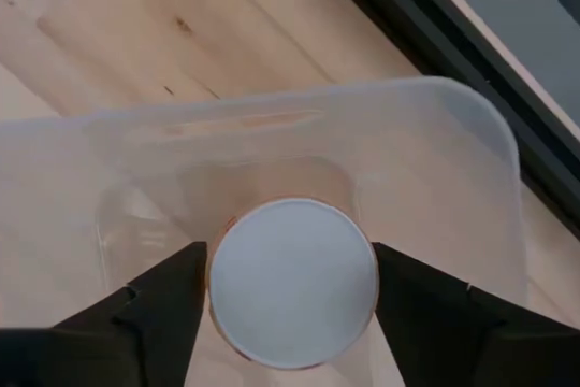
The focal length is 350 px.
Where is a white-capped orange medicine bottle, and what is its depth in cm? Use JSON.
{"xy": [291, 282], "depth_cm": 9.0}
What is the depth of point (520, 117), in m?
0.176
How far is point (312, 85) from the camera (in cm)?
16.4
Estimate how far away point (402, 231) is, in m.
0.174
